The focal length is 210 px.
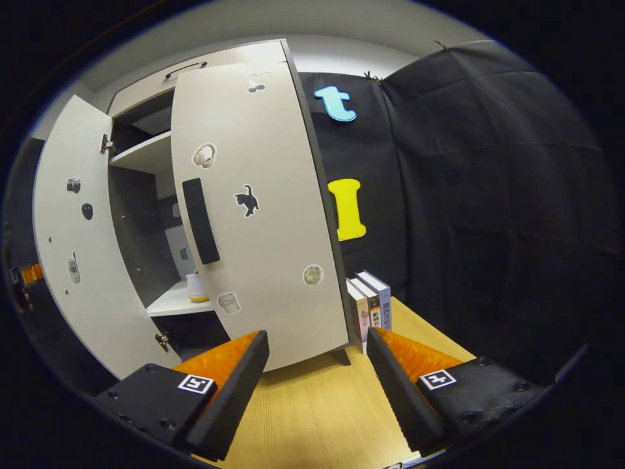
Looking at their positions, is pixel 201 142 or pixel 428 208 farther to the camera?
pixel 428 208

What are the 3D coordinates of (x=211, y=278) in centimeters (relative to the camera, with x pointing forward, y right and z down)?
(35.4, -19.2, 9.4)

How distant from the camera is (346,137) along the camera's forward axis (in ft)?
2.815

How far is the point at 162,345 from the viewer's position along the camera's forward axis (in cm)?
35.8

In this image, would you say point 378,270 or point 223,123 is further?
point 378,270

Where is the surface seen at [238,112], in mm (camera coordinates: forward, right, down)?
(320, -143, -272)

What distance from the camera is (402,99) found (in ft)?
2.593

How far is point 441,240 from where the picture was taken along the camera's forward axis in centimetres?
86.3

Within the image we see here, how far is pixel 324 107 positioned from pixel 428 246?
940 millimetres

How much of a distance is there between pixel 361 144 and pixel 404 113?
13.12 inches

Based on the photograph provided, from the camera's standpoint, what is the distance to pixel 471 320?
0.710 metres

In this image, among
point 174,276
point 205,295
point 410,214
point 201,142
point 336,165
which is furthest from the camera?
point 410,214

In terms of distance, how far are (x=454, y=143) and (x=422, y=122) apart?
0.216 metres

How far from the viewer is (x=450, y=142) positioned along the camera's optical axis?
0.652 m

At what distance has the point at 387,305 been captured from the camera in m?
0.529

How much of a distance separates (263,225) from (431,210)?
846 millimetres

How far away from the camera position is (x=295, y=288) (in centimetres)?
40.0

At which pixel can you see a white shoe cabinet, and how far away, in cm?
[252,215], 35.8 cm

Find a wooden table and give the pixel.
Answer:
(318, 410)
